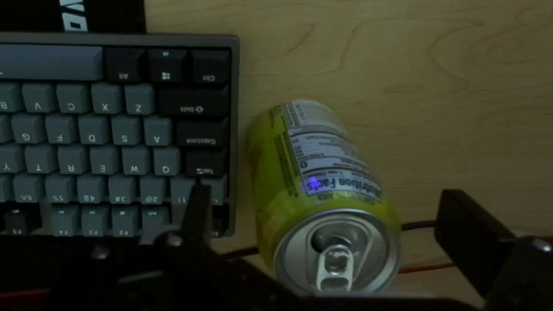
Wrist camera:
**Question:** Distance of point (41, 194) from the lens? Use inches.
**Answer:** 10.2 in, roughly.

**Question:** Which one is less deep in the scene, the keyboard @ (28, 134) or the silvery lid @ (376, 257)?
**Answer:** Looks like the silvery lid.

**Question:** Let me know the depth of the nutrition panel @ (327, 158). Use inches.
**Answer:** About 8.0 in from the camera.

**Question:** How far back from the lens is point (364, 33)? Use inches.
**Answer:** 10.4 in, roughly.

